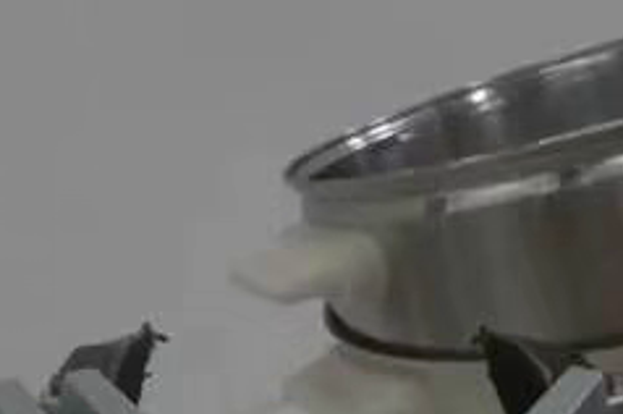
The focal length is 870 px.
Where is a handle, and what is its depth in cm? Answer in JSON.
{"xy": [323, 263], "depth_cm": 34.7}
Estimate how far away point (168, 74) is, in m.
0.699
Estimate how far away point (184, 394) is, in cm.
72.2
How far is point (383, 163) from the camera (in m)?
0.498
